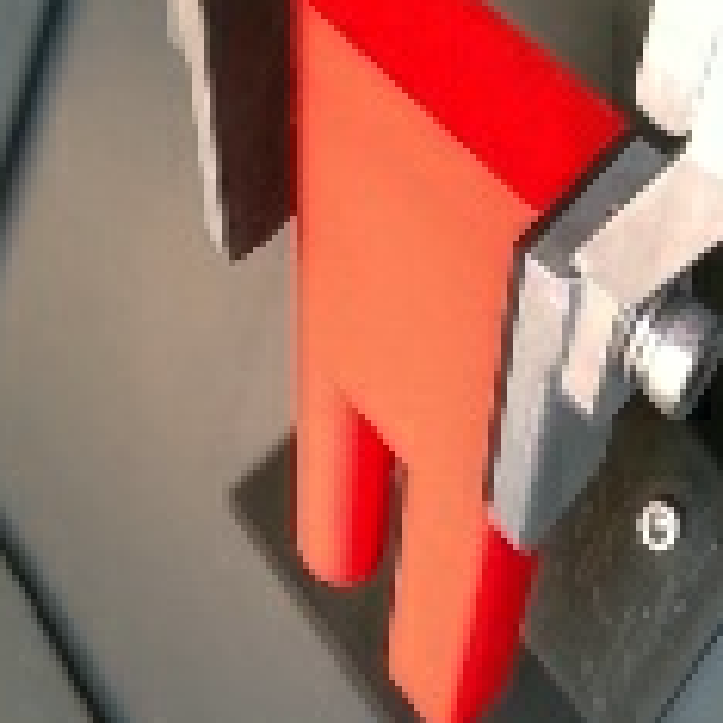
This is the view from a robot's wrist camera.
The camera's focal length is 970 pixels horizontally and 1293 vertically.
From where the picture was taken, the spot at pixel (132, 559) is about 14.3 inches away.
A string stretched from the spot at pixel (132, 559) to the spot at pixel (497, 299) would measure 10.7 inches.
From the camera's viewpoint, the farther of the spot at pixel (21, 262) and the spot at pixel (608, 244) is the spot at pixel (21, 262).
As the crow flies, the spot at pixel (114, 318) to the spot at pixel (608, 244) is 11.4 inches.
